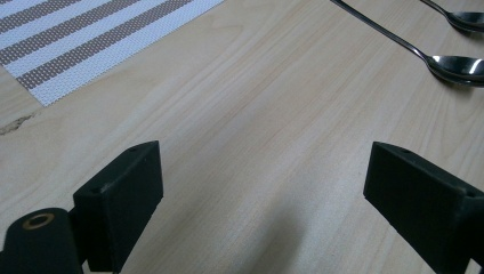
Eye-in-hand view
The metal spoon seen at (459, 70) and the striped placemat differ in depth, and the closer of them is the striped placemat.
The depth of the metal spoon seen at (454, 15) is 23.9 cm.
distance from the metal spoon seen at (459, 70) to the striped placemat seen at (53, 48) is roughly 28.8 cm
